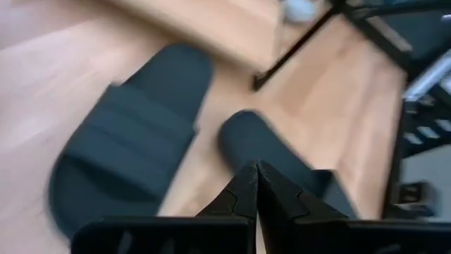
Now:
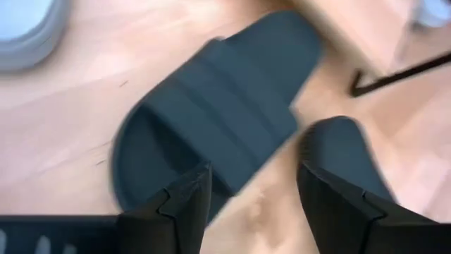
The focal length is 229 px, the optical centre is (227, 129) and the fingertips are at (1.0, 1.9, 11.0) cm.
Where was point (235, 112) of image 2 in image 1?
[143, 136]
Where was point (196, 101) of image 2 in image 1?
[109, 137]
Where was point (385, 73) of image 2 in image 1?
[268, 68]
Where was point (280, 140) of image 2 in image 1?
[186, 144]
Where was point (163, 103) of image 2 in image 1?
[83, 146]
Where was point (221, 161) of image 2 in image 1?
[143, 176]
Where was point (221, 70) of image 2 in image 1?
[124, 107]
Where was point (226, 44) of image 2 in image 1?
[126, 86]
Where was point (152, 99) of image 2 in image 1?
[72, 145]
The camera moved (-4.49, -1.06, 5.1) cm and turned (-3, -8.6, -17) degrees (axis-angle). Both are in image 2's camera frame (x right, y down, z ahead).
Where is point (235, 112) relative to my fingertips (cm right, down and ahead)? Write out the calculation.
In image 1: (143, 136)
Lens distortion: small
With the camera's turn undone = (143, 136) rotated by (3, 8.6, 17) degrees = (183, 105)
Parallax in x = 183 - 235 = -52 px
Pixels from centre = 183 - 227 = -44 px
Depth = (focal length · move right - pixels from centre · move ahead) / parallax = (229 · (-4.49) - (-44) · 5.1) / (-52) = (-1028.21 - (-224.4)) / (-52) = -803.81 / (-52) = 15.5 cm
Right of the camera = (x - centre x) · depth / focal length = (235 - 227) · 15.5 / 229 = 0.5 cm
Down from the camera = (y - centre y) · depth / focal length = (112 - 129) · 15.5 / 229 = -1.2 cm
Offset = (right, down, depth) - fingertips = (0.5, -1.2, 15.5) - (1.0, 1.9, 11.0) = (-0.5, -3.1, 4.5) cm
Would the fingertips close on that exact spot? no
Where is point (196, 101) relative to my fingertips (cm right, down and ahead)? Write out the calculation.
In image 1: (109, 137)
Lens distortion: small
With the camera's turn undone = (109, 137) rotated by (3, 8.6, 17) degrees = (153, 97)
Parallax in x = 153 - 196 = -43 px
Pixels from centre = 153 - 227 = -74 px
Depth = (focal length · move right - pixels from centre · move ahead) / parallax = (229 · (-4.49) - (-74) · 5.1) / (-43) = (-1028.21 - (-377.4)) / (-43) = -650.81 / (-43) = 15.1 cm
Right of the camera = (x - centre x) · depth / focal length = (196 - 227) · 15.1 / 229 = -2.0 cm
Down from the camera = (y - centre y) · depth / focal length = (101 - 129) · 15.1 / 229 = -1.8 cm
Offset = (right, down, depth) - fingertips = (-2.0, -1.8, 15.1) - (1.0, 1.9, 11.0) = (-3.0, -3.7, 4.1) cm
Would the fingertips close on that exact spot? no
